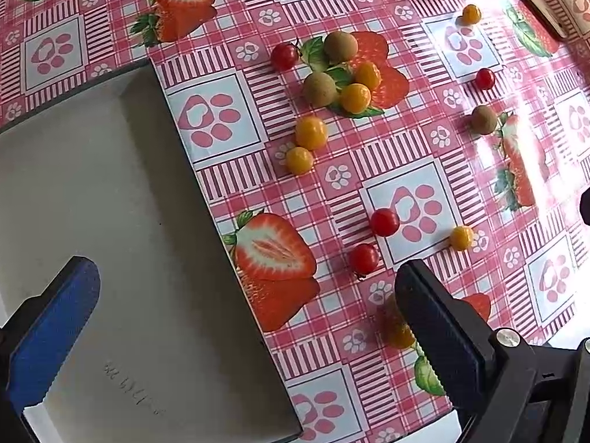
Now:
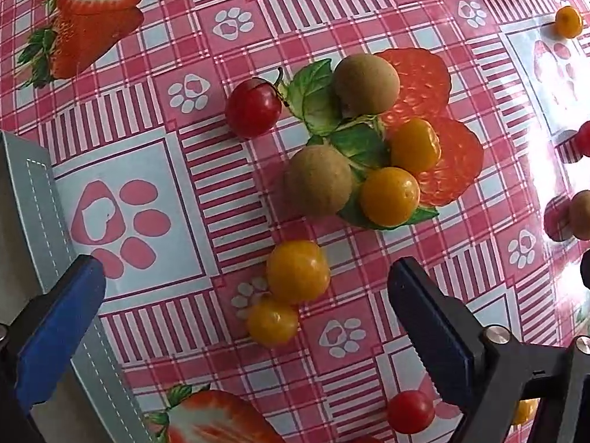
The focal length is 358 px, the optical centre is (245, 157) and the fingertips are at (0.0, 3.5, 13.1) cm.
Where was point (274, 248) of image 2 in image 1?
[297, 123]
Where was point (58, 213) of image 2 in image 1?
[171, 112]
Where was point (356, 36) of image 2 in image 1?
[335, 25]
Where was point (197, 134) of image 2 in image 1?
[253, 71]
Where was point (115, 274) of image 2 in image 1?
[207, 145]
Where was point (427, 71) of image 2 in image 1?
[374, 43]
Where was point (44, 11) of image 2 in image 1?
[146, 3]
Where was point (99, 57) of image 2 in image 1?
[191, 31]
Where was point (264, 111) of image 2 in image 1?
[290, 59]
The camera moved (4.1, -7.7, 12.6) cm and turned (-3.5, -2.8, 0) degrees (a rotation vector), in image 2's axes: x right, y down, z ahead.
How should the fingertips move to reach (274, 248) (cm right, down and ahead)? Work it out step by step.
Match in image 1: (297, 123)
Lens distortion: small
Corrected for the turn = (297, 123) rotated by (3.5, 2.8, 0) degrees = (315, 100)
Disparity in y = 100 - 248 = -148 px
Pixels from centre = 100 - 157 = -57 px
Depth = (focal length * move down - pixels from centre * move ahead) / disparity = (358 * (-7.7) - (-57) * 12.6) / (-148) = (-2756.6 - (-718.2)) / (-148) = -2038.4 / (-148) = 13.8 cm
Right of the camera = (x - centre x) * depth / focal length = (274 - 245) * 13.8 / 358 = 1.1 cm
Down from the camera = (y - centre y) * depth / focal length = (248 - 157) * 13.8 / 358 = 3.5 cm
Offset = (right, down, depth) - fingertips = (1.1, 3.5, 13.8) - (0.0, 3.5, 13.1) = (1.1, 0.0, 0.7) cm
Between the fingers? maybe
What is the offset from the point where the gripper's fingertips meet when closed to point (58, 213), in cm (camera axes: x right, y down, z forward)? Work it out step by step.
Match in image 1: (171, 112)
Lens distortion: too large to triangulate
Estimated depth ≈ 14.5 cm
Right of the camera ≈ -8.5 cm
Down from the camera ≈ 2.5 cm
Offset = (right, down, depth) - fingertips = (-8.5, 2.5, 14.5) - (0.0, 3.5, 13.1) = (-8.5, -1.0, 1.4) cm
Between the fingers? no
